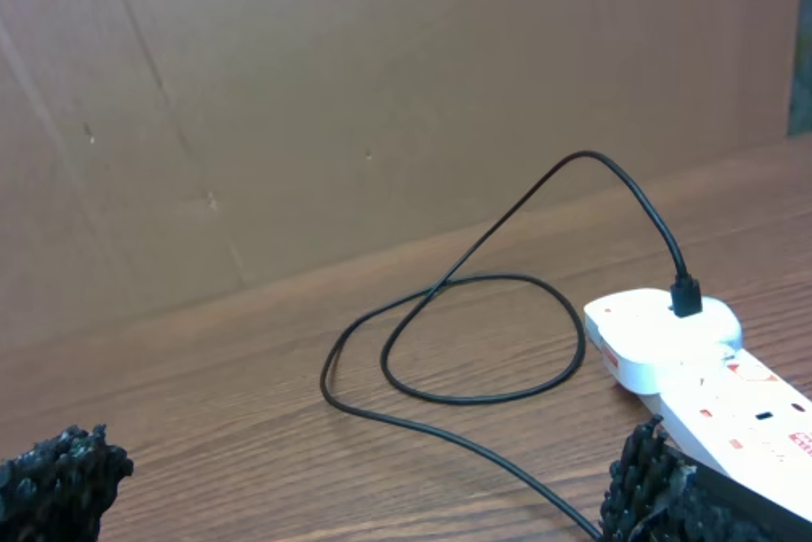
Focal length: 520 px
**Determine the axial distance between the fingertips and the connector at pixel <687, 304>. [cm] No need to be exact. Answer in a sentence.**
Looking down the gripper's axis, the fingertips are behind the connector at pixel <687, 304> by 19 centimetres.

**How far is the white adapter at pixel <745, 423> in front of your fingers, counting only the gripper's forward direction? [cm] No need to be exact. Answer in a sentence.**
Looking down the gripper's axis, the fingertips are behind the white adapter at pixel <745, 423> by 13 centimetres.

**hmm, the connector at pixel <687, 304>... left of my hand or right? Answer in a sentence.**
To bring the tool in line with the connector at pixel <687, 304>, nudge it right.

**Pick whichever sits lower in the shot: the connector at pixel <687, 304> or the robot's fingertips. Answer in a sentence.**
In the shot, the robot's fingertips appear lower than the connector at pixel <687, 304>.

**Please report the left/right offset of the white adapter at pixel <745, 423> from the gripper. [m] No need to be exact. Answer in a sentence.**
The left/right displacement of the white adapter at pixel <745, 423> relative to the tool tip is 0.19 metres to the right.

